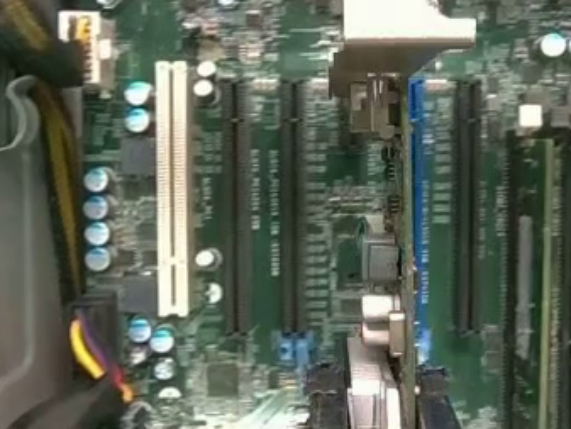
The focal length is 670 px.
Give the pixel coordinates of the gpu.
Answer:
(373, 290)

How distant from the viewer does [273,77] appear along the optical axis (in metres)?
0.24

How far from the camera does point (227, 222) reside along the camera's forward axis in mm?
236

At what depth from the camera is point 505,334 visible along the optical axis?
237 millimetres

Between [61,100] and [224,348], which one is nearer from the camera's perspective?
[61,100]

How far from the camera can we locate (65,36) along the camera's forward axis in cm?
21.4

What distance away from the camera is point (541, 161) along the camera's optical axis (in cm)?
21.0

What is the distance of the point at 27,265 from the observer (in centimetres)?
21.6

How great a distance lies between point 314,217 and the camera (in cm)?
23.8

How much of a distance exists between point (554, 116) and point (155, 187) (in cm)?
14.0

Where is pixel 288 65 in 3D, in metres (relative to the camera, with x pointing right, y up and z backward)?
(0.001, 0.053, -0.236)

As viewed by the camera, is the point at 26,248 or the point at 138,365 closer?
the point at 26,248

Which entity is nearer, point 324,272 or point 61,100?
point 61,100

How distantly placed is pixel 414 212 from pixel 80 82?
11.6 centimetres

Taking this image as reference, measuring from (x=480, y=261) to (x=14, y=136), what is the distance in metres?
0.16

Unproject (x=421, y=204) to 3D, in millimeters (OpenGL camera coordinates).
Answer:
(48, 4, -232)

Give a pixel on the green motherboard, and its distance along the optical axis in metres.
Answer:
(288, 36), 0.235 metres

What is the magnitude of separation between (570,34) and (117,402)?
0.19 m

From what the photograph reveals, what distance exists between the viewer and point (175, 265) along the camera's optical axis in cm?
23.0
